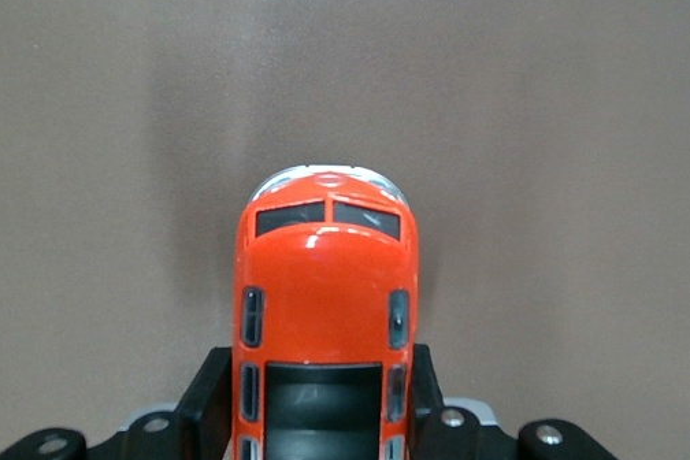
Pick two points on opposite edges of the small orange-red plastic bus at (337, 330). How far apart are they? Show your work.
Real size ≈ 4.2 cm
Edge pixels: (234, 330), (414, 330)
Size in the image = 414 − 234 = 180 px
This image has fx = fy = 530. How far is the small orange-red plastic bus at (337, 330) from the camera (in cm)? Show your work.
Depth = focal length × real size / size in the image = 530 × 4.2 / 180 = 12.4 cm
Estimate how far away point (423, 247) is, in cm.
17.2
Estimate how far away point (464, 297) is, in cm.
17.3
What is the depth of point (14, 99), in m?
0.160
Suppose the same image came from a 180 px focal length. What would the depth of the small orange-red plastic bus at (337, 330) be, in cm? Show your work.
Depth = focal length × real size / size in the image = 180 × 4.2 / 180 = 4.2 cm
